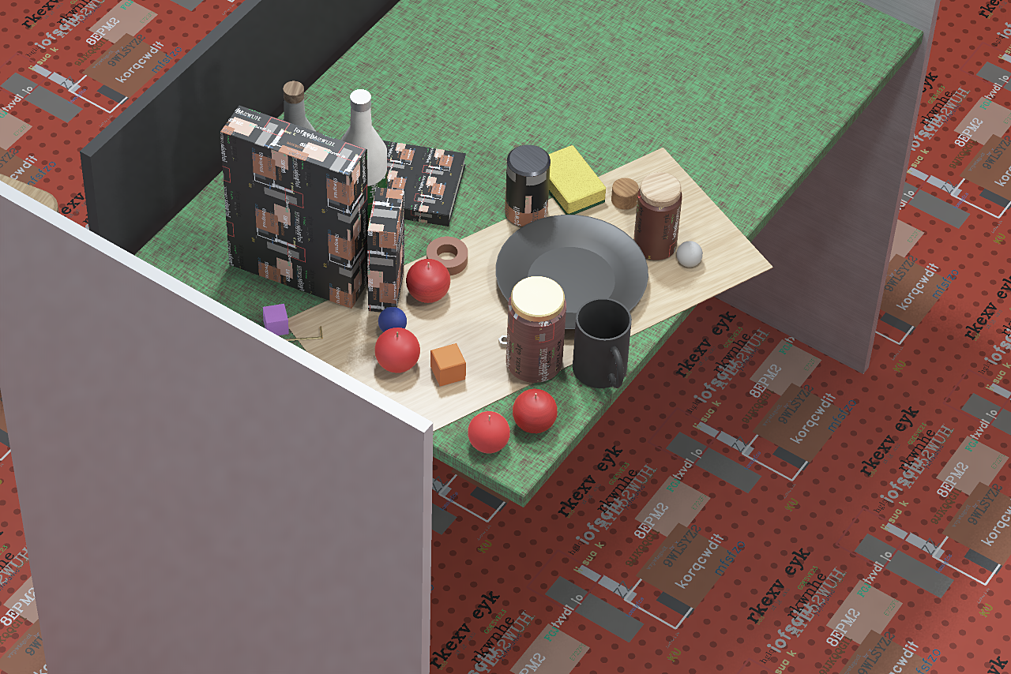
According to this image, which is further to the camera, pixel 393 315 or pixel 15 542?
pixel 15 542

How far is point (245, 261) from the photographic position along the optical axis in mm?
4375

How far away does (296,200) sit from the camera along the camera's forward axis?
4.216 m

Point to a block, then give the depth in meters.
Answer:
(448, 365), 4.232 meters

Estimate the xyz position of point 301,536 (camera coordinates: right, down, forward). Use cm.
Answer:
(-28.2, 27.6, 402.3)

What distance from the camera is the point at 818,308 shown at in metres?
5.394

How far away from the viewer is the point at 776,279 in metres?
5.413

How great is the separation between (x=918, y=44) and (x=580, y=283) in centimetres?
79.4

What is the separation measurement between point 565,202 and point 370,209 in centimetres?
31.6

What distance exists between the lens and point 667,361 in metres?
5.450

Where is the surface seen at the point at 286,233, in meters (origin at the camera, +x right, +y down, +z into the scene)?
(-0.323, -0.153, 4.282)

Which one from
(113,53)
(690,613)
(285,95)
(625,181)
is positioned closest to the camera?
(285,95)

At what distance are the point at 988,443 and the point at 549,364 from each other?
1.390 metres

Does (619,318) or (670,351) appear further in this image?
(670,351)

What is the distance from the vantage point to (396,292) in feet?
14.128

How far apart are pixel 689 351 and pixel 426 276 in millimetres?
1244

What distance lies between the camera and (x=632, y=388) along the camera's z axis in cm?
540.4

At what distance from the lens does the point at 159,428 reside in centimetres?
406.1

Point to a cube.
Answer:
(276, 319)
